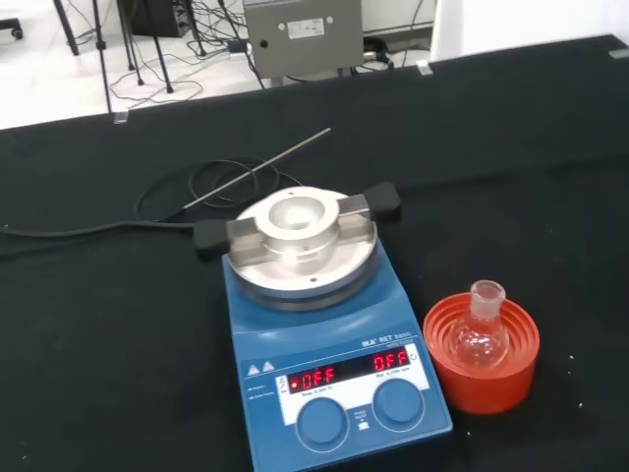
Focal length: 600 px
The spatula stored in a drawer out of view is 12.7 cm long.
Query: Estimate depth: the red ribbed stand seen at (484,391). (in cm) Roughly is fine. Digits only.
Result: 49
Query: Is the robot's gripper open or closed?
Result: No gripper is visible.
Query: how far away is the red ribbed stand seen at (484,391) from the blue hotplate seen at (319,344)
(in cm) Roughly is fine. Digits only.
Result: 14
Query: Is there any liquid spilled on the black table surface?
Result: No.
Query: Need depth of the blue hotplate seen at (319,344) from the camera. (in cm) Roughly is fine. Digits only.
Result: 51
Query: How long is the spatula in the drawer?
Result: The spatula in the drawer is 12.7 cm long.
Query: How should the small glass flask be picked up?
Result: Gently, by its neck.
